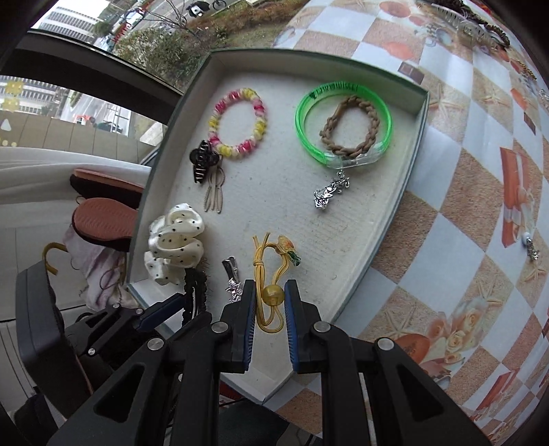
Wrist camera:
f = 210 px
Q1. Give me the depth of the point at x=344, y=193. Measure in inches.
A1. 5.9

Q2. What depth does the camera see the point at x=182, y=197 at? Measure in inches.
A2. 8.3

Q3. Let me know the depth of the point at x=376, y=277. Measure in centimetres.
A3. 14.6

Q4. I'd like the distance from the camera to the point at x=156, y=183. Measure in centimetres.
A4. 19.9

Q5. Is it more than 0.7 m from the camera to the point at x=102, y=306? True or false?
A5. False

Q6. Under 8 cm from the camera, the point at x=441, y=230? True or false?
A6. False

